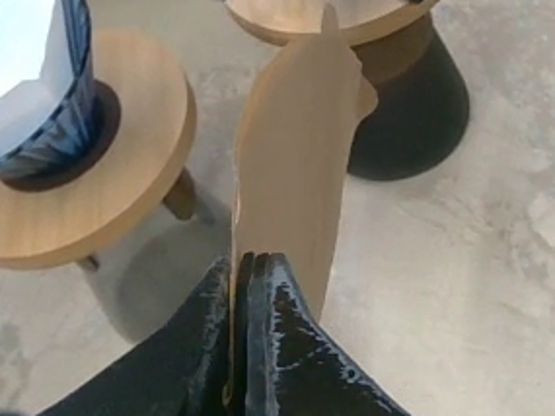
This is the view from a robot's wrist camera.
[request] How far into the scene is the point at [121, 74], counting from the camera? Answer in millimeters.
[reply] 368 mm
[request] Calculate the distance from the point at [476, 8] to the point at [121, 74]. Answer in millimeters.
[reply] 255 mm
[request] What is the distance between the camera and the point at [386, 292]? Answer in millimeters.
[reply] 432 mm
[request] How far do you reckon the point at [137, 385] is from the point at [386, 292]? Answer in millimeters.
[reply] 351 mm
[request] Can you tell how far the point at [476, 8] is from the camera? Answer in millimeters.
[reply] 519 mm
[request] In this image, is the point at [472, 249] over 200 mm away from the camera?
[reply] yes
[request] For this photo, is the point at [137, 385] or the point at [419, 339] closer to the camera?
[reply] the point at [137, 385]
